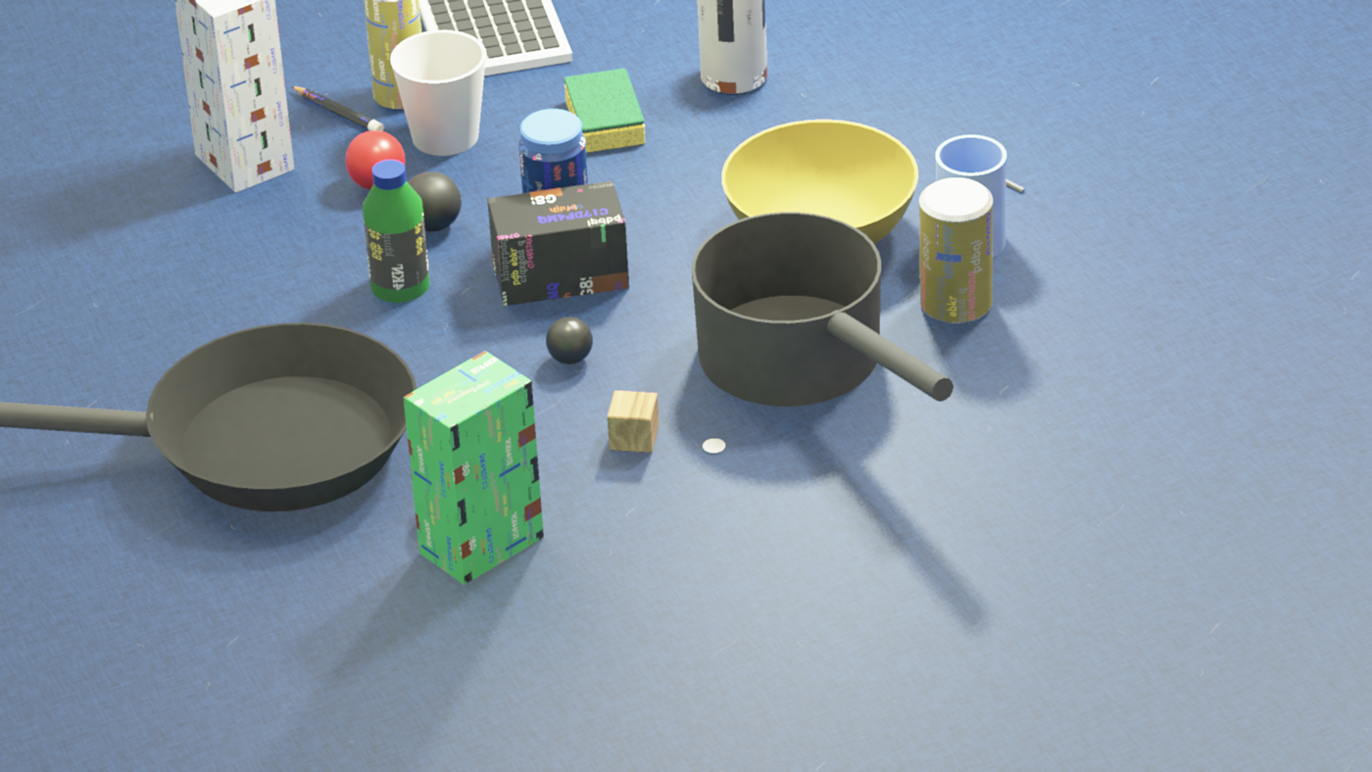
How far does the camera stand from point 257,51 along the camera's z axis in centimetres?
406.3

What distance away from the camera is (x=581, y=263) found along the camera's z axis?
12.988 ft

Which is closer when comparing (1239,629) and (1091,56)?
(1239,629)

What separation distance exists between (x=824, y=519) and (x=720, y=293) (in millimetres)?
309

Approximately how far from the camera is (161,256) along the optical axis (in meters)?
4.058

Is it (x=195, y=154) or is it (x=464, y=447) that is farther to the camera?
(x=195, y=154)

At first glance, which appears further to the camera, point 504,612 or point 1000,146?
point 1000,146

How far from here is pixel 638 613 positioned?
3.619 meters

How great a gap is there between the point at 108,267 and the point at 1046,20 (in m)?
0.982

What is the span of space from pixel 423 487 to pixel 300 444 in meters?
0.220

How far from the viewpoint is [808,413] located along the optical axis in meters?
3.826

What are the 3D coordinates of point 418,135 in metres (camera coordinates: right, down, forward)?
(-0.259, -0.243, 4.165)

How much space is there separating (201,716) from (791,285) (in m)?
0.744

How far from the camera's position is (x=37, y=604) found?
3659mm

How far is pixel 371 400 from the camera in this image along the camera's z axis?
12.667 feet

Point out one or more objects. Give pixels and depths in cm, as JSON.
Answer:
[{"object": "pot", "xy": [795, 312], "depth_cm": 394.1}, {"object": "ball", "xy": [437, 199], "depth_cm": 403.4}]

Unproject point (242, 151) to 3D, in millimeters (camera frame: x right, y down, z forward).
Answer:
(-425, -225, 4114)

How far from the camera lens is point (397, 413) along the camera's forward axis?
3822mm
